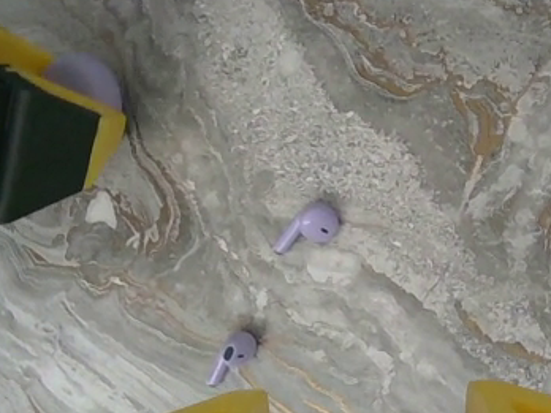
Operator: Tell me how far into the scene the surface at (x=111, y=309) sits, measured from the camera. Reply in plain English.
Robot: It's 32.4 cm away.
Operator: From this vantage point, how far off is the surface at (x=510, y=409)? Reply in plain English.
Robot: 7.8 cm.
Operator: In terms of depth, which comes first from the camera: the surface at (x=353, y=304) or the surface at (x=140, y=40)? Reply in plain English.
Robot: Looks like the surface at (x=353, y=304).
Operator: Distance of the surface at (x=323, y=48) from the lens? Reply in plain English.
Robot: I'd say 26.7 cm.
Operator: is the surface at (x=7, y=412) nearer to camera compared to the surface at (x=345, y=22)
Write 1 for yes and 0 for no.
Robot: 0
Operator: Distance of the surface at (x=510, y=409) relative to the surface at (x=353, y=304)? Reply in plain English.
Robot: Roughly 17.7 cm in a straight line.
